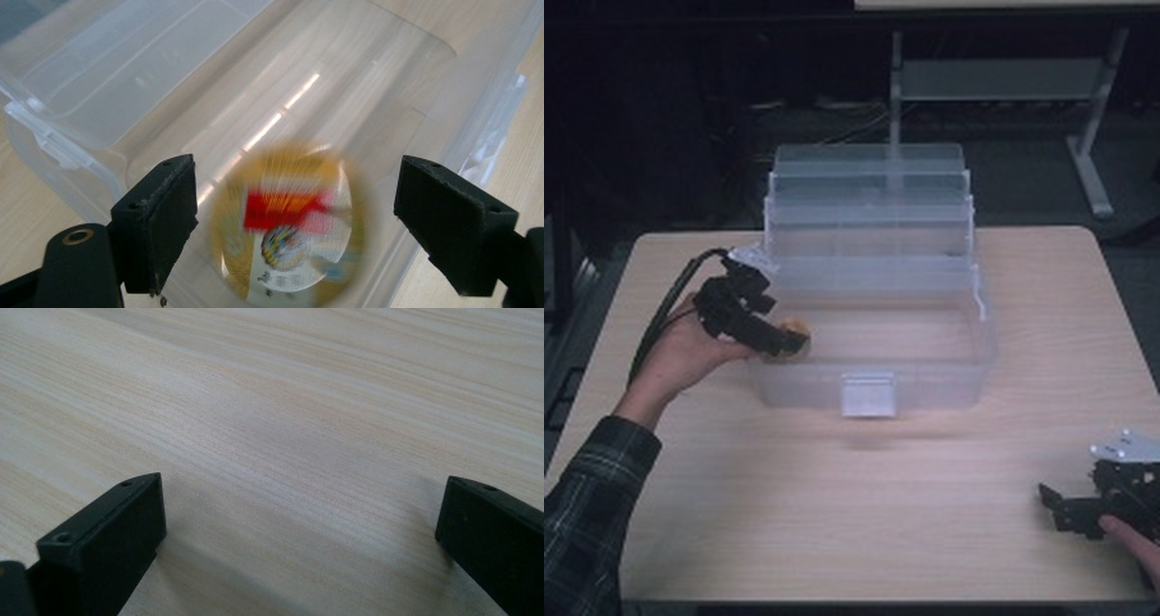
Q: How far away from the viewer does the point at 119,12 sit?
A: about 28.8 cm
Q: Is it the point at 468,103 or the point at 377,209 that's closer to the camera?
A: the point at 377,209
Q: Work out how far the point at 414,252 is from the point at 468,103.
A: about 15.4 cm
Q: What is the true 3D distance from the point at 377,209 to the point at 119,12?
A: about 31.6 cm
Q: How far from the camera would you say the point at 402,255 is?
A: about 20.7 cm
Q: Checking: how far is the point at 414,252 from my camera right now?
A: about 20.9 cm
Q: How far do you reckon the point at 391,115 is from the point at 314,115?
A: about 7.2 cm
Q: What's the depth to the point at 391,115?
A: about 25.2 cm
